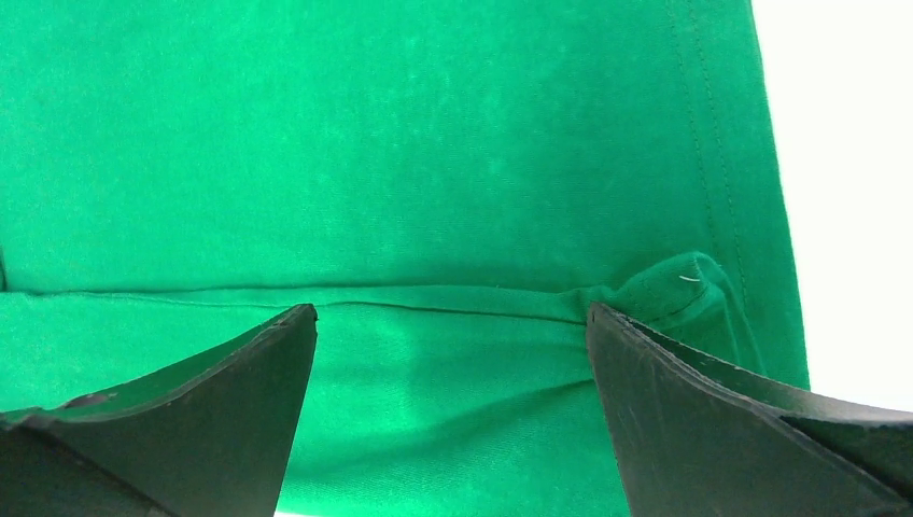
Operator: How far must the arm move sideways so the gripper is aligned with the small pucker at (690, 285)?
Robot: 7.5 cm right
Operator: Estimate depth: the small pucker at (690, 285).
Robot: 14.5 cm
